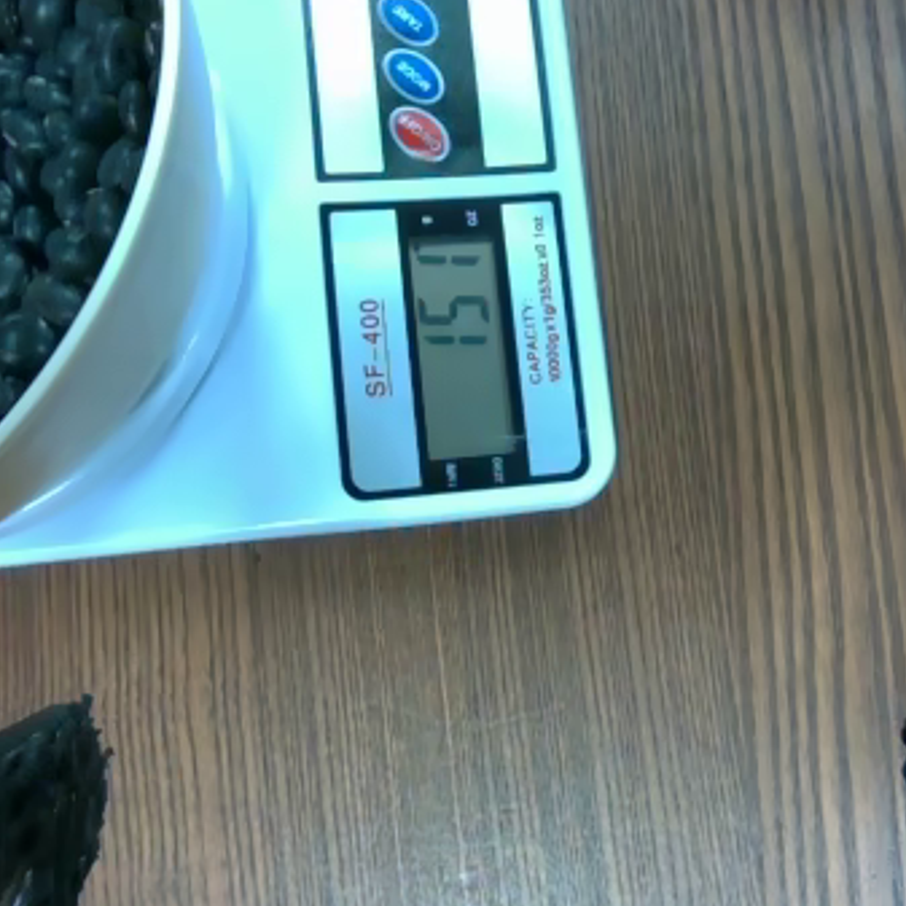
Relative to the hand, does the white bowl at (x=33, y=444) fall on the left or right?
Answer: Measured against the claw, the white bowl at (x=33, y=444) lies left.
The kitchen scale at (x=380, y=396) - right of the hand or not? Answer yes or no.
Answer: No
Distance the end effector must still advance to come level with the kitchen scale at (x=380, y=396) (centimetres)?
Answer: Depth-wise, along the approach, the kitchen scale at (x=380, y=396) lies in front of the fingers by 11.1 cm.
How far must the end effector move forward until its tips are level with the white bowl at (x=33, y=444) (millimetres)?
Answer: In the gripper's forward direction, the gap from the tips to the white bowl at (x=33, y=444) measures 37 mm.
